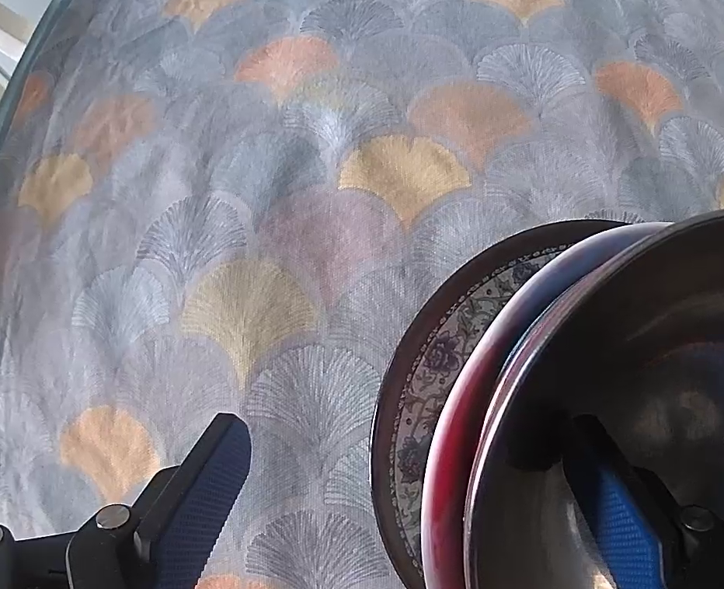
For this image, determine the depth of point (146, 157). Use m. 0.192 metres
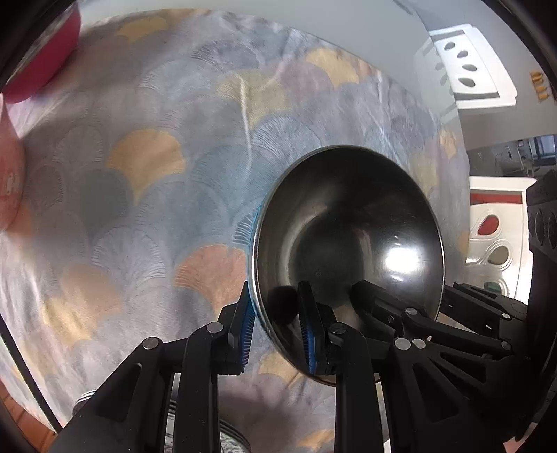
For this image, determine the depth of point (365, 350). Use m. 0.064 metres
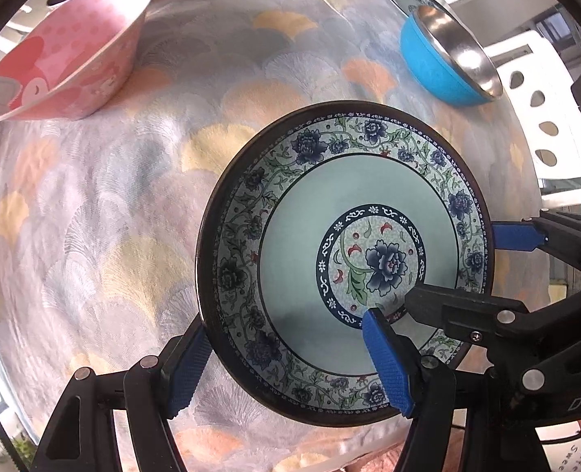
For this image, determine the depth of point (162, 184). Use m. 0.143 metres
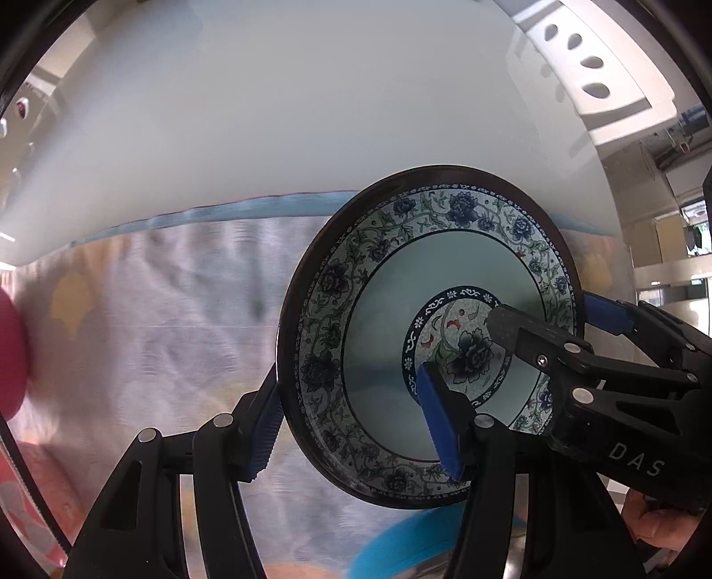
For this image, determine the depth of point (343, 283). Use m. 0.116 metres
